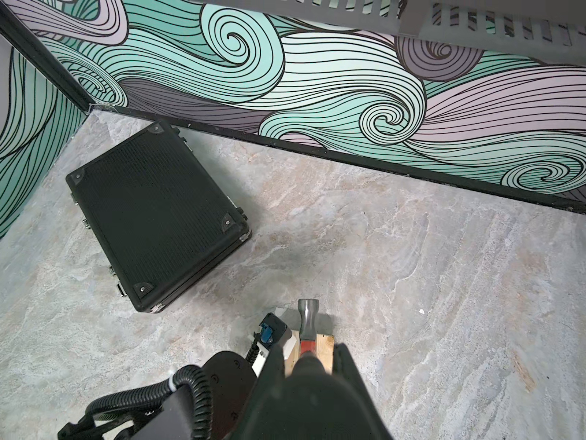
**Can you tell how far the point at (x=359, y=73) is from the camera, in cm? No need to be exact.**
41cm

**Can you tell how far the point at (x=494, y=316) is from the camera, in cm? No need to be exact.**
42cm

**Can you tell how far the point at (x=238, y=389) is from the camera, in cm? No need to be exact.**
20cm

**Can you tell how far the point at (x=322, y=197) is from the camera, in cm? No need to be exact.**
51cm

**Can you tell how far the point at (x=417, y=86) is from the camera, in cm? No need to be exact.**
40cm

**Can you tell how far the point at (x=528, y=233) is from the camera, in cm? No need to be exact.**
47cm

